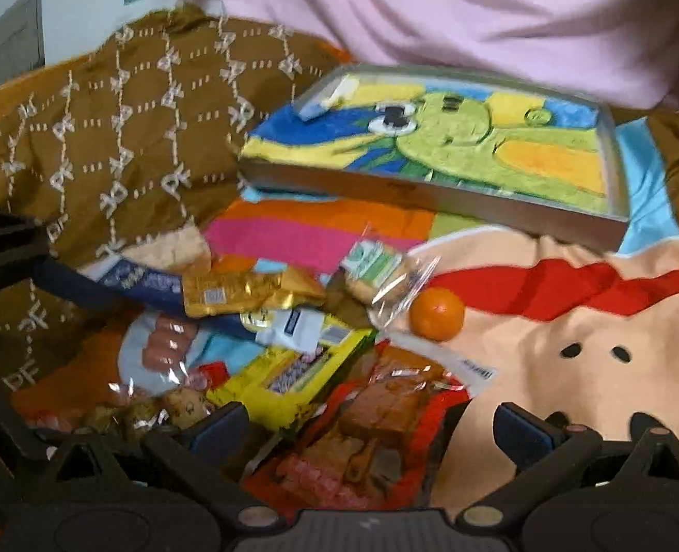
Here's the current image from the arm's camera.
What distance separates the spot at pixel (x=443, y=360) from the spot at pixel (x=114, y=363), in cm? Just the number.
21.8
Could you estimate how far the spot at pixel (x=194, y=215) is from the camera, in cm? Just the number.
33.9
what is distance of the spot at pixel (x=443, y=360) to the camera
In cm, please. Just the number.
22.6
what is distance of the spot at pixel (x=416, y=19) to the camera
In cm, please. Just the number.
44.4
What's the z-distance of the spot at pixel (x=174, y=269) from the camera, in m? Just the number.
0.281
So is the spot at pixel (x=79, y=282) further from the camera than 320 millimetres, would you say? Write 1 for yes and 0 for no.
0
